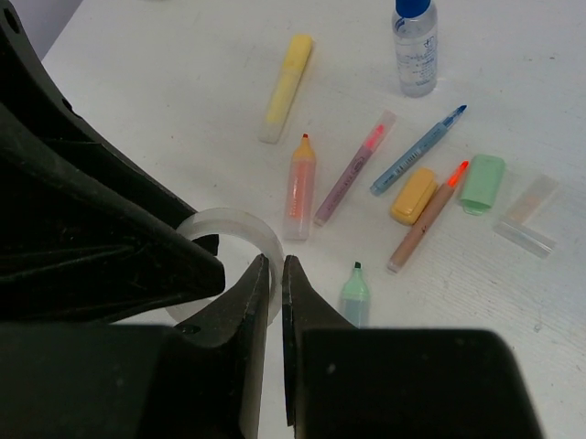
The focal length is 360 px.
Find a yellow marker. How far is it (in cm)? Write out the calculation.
Location: (299, 48)
Edge pixels: (266, 142), (304, 35)
Size in the image = sqrt((304 - 266)^2 + (142 - 35)^2) = 114 px
True size: about 11.8 cm
Depth = focal length * true size / size in the image = 360 * 11.8 / 114 = 37.3 cm
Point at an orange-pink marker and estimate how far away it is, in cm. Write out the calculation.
Location: (302, 173)
Edge pixels: (295, 240), (307, 134)
Size in the image = sqrt((307 - 295)^2 + (240 - 134)^2) = 107 px
True size: about 10.3 cm
Depth = focal length * true size / size in the image = 360 * 10.3 / 107 = 34.7 cm
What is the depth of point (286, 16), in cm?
40.5
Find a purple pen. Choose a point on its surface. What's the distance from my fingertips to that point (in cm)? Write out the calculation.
Where the fingertips would meet: at (277, 264), depth: about 14.9 cm
Purple pen: at (385, 123), depth: about 32.1 cm
Ahead = object depth - fingertip depth = 32.1 - 14.9 = 17.2 cm
Right of the fingertips: about 9.0 cm
Down from the fingertips: about -10.8 cm
Straight-line distance = sqrt(ahead^2 + right^2 + down^2) = sqrt(17.2^2 + 9.0^2 + (-10.8)^2) = 22.2 cm
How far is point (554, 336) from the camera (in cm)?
24.3
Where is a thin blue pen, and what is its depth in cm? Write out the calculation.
Location: (438, 132)
Edge pixels: (372, 192), (466, 105)
Size in the image = sqrt((466 - 372)^2 + (192 - 105)^2) = 128 px
True size: about 10.7 cm
Depth = focal length * true size / size in the image = 360 * 10.7 / 128 = 30.1 cm
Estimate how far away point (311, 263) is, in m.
0.32
